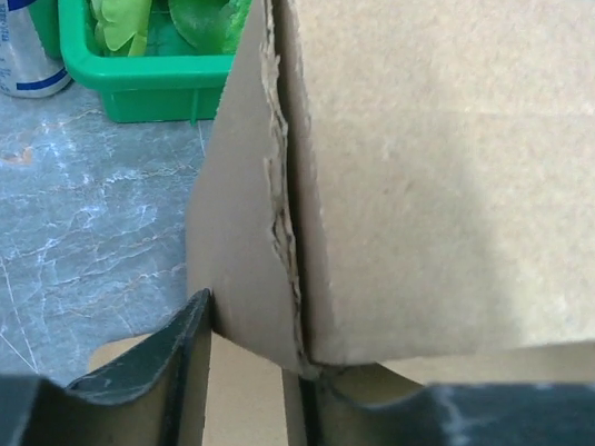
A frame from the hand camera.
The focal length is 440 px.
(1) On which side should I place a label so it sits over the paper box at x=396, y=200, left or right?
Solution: Right.
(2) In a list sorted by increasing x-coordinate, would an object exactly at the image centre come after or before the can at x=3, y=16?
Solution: After.
